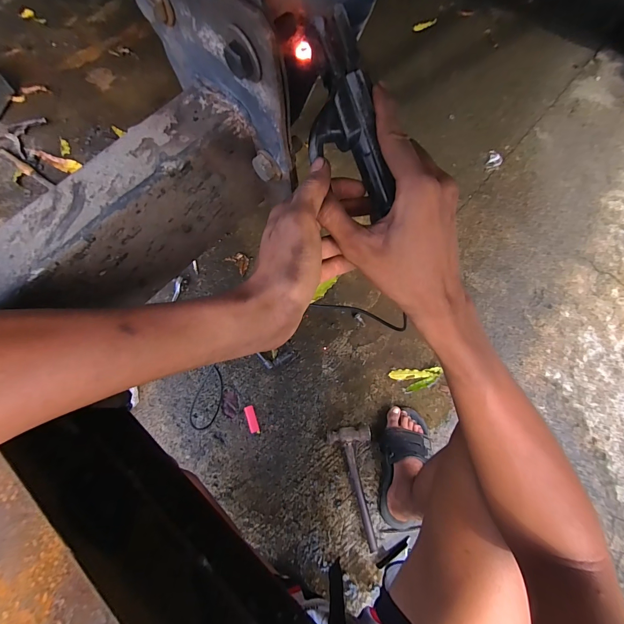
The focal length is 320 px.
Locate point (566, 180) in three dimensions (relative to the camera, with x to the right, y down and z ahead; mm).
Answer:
(881, -455, 1107)

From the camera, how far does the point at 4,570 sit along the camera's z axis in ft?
0.468

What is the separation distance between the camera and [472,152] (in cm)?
114.2

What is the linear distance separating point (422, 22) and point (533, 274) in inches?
48.09

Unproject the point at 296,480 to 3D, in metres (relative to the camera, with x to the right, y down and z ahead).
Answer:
(-0.037, 0.410, 0.779)

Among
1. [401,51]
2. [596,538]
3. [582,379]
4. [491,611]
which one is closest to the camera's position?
[596,538]

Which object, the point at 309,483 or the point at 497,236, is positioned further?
the point at 497,236

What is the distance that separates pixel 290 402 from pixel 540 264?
870mm

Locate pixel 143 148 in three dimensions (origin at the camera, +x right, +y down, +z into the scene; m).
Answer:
(-0.115, -0.111, 0.218)

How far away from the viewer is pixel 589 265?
0.984 m

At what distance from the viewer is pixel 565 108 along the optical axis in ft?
4.016

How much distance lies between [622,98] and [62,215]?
188.2 centimetres

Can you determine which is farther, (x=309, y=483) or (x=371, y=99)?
(x=309, y=483)

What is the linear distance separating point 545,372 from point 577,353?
0.116 metres

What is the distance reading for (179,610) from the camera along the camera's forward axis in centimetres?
19.4

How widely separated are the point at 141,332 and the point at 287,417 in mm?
709

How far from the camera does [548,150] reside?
1151 mm

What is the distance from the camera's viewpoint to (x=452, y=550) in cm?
34.1

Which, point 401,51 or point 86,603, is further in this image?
point 401,51

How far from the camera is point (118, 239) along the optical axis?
22.0cm

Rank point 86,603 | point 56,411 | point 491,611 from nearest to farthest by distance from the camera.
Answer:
point 86,603
point 56,411
point 491,611

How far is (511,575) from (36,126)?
1734 millimetres

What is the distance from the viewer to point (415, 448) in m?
0.749
